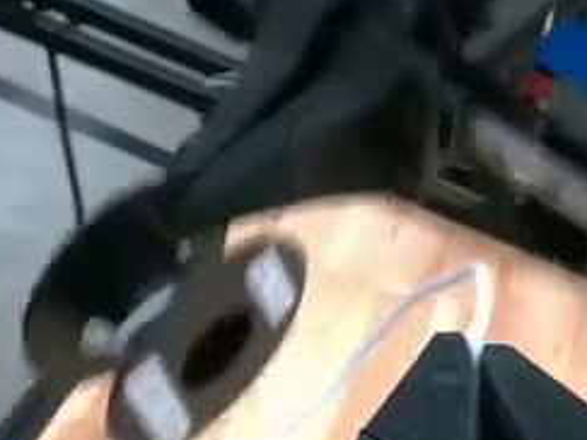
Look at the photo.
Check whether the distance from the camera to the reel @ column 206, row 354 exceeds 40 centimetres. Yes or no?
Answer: no
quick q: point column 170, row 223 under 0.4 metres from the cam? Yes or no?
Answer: yes
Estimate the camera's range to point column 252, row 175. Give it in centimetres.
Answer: 21.4 centimetres
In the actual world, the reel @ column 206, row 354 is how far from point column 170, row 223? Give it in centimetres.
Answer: 3.5 centimetres
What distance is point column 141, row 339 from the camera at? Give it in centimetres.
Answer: 19.7 centimetres
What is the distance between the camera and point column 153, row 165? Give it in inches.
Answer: 70.4 inches
